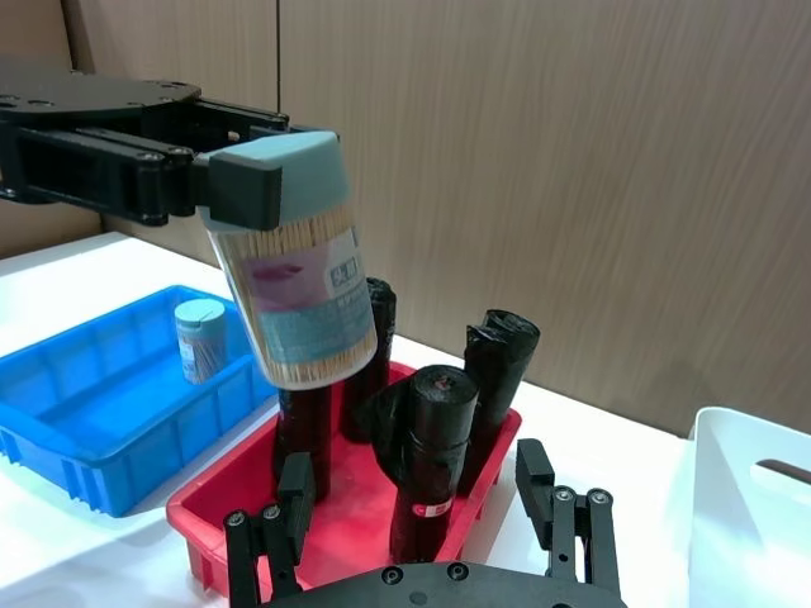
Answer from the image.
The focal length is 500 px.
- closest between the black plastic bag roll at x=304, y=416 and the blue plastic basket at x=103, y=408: the black plastic bag roll
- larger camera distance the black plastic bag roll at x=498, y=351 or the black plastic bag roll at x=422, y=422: the black plastic bag roll at x=498, y=351
